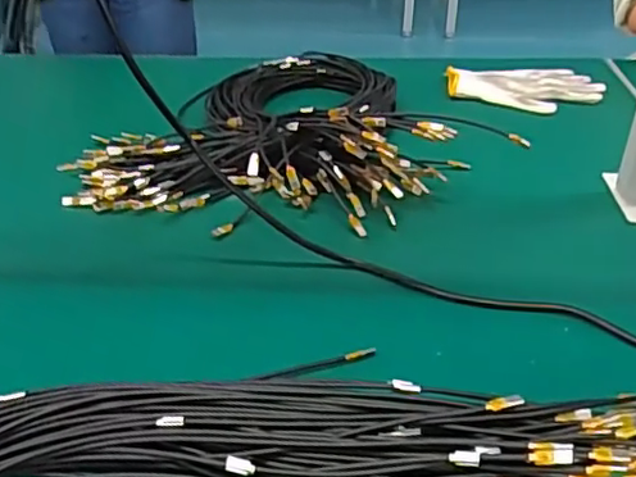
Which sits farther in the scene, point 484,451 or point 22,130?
point 22,130

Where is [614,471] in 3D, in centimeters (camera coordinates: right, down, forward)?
(17.1, 13.4, 41.9)

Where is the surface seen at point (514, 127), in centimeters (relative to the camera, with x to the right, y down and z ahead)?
(24.6, -13.8, 90.4)

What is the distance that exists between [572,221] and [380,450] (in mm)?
407

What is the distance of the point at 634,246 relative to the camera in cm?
70.3

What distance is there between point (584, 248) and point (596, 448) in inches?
12.59

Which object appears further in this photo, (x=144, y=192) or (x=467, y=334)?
(x=144, y=192)

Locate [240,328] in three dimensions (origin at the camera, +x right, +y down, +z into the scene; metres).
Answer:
(-0.077, 0.090, 0.716)

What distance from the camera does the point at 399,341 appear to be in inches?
22.09

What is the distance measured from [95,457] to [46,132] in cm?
126.8

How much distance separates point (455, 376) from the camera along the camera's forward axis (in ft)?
1.748

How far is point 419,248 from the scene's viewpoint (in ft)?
2.268

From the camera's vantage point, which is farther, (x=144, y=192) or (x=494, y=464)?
(x=144, y=192)

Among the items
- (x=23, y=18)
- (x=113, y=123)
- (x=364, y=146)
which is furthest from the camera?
(x=113, y=123)

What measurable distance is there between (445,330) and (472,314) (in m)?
0.030

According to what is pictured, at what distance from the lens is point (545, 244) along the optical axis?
0.714 m

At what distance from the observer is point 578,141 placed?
857mm

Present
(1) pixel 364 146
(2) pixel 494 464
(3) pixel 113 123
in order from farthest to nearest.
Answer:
(3) pixel 113 123, (1) pixel 364 146, (2) pixel 494 464

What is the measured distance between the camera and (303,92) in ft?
3.290

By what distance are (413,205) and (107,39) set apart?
125.4 cm

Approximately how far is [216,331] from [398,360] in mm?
248

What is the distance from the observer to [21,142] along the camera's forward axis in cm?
152.4

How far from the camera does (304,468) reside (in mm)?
412
